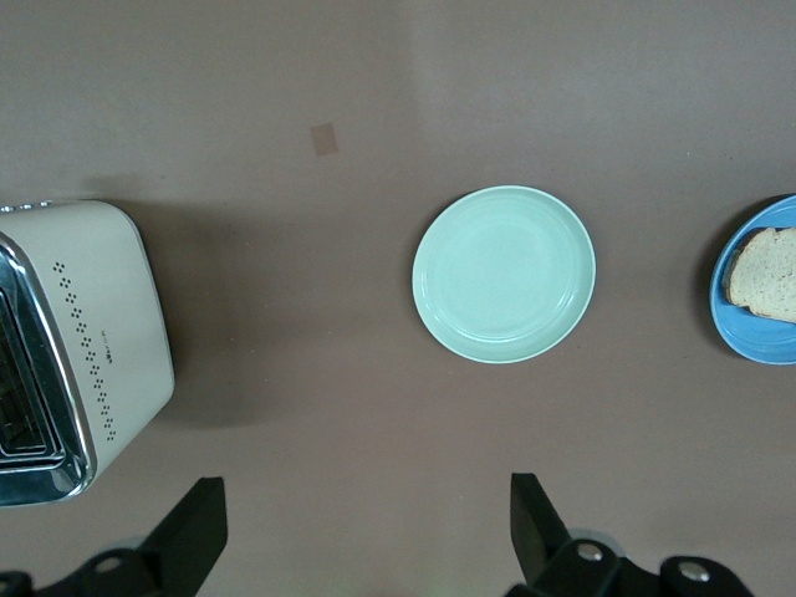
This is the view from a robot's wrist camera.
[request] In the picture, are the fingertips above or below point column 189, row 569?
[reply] above
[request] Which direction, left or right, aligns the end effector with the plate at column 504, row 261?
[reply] right
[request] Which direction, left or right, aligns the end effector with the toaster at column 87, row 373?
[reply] left
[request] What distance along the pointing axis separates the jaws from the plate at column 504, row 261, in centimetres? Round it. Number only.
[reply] 38
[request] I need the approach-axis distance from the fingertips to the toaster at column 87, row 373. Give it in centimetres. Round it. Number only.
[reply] 24
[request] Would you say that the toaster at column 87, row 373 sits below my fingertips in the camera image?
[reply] no
